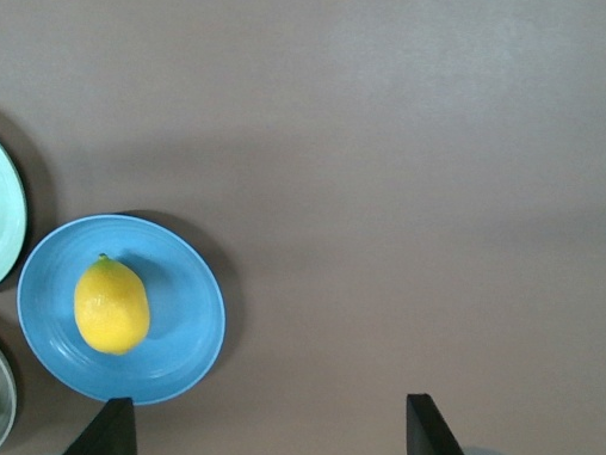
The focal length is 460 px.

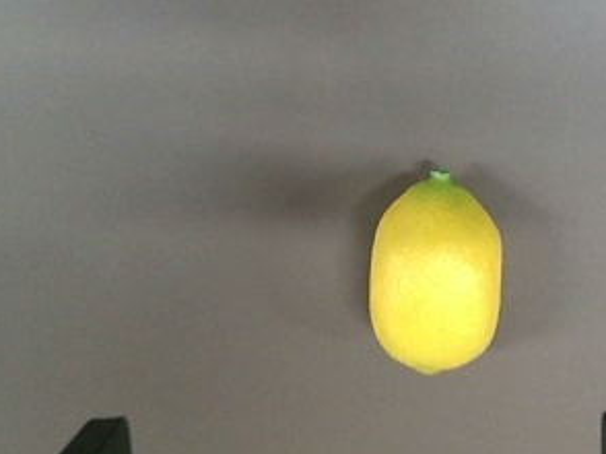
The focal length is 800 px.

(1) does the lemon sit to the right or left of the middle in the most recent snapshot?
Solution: Right.
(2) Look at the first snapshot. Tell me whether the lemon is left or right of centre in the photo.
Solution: Left.
